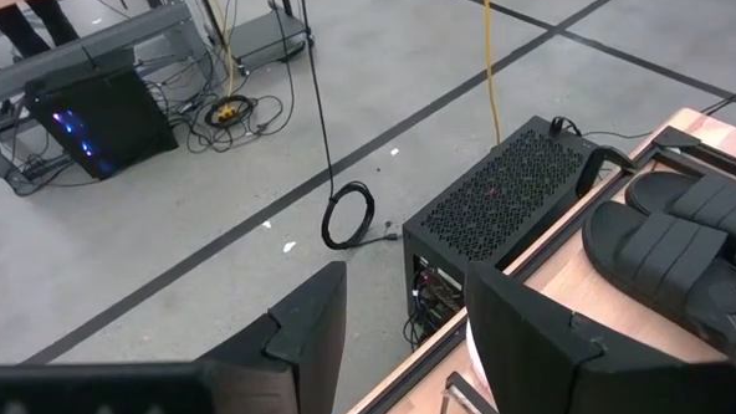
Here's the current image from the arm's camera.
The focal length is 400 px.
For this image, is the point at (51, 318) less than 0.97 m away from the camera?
No
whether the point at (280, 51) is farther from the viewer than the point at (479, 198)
Yes
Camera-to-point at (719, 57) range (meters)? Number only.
2.29
